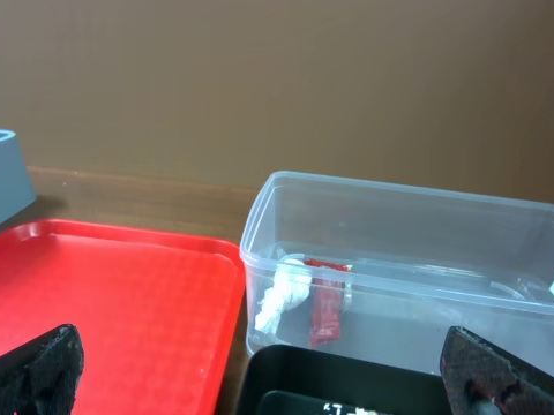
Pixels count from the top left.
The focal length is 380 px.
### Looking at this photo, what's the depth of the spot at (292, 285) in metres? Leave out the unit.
0.276

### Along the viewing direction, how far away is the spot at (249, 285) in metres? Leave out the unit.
0.287

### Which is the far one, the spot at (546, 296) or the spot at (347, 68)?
spot at (347, 68)

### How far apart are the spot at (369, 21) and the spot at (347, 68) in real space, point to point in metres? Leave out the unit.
0.066

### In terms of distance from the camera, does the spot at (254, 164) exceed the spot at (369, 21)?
Yes.

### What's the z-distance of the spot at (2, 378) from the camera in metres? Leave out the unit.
0.064

